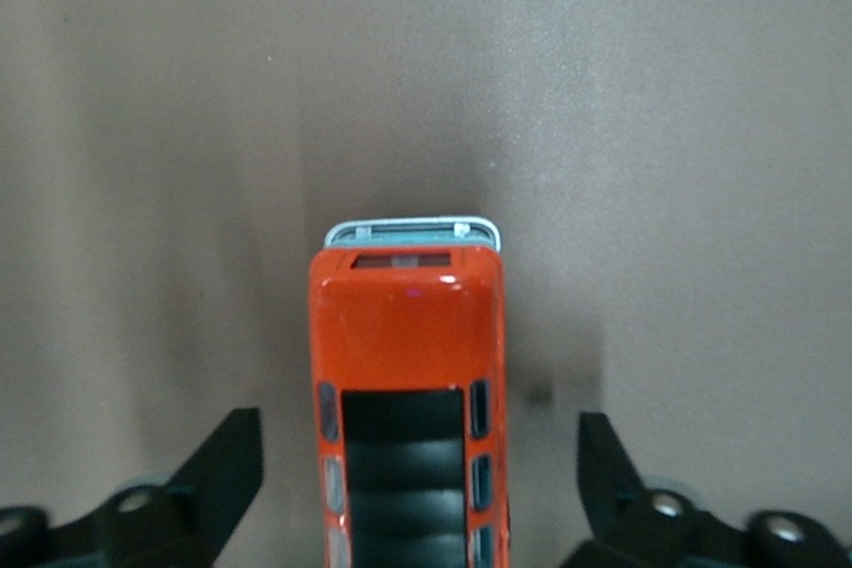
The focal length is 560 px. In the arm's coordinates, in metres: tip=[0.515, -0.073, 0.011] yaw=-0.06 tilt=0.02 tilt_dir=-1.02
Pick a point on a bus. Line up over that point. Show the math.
Bus: pixel (409, 382)
Where the gripper would land: (425, 428)
Offset right in the image ≈ -0.001 m
Offset up in the image ≈ 0.030 m
Image right, in the arm's axes = (cos(yaw), sin(yaw)) = (cos(-0.06), sin(-0.06)) = (0.998, -0.060)
Image up, in the arm's axes = (-sin(yaw), cos(yaw)) = (0.060, 0.998)
Move = offset right · image right + offset up · image up = -0.001 · (0.998, -0.060) + 0.030 · (0.060, 0.998) = (0.001, 0.030) m
Goal = tip + move = (0.515, -0.073) + (0.001, 0.030) = (0.516, -0.043) m
Length of the move = √(0.001² + 0.030²) = 0.030 m
Lined up already (within 0.02 m)? 0.030 ≥ 0.02, so no
